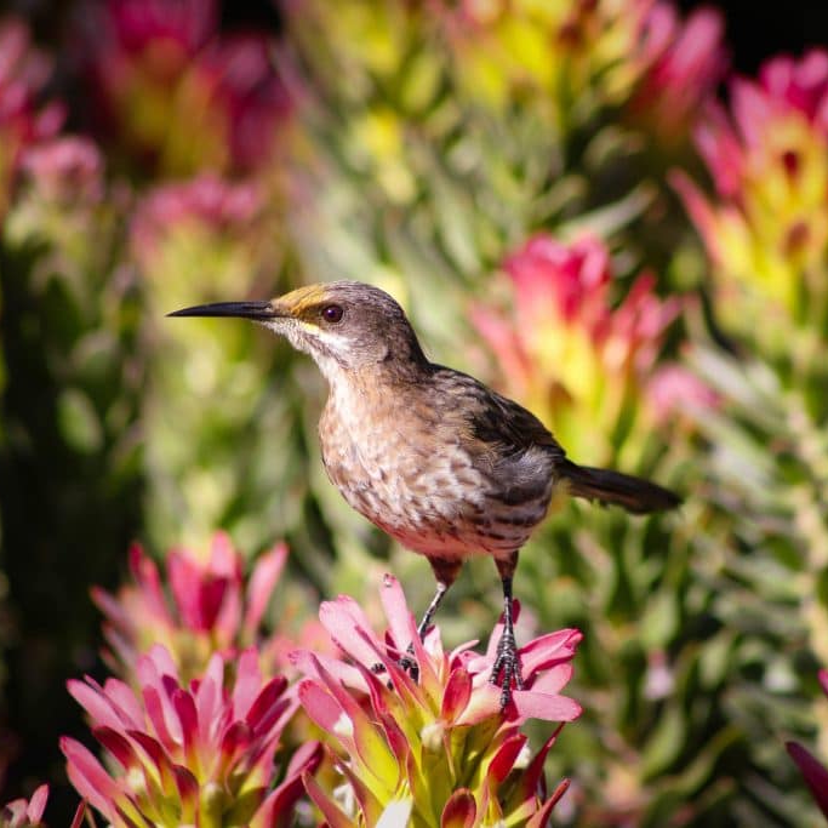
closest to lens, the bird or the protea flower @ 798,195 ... The bird.
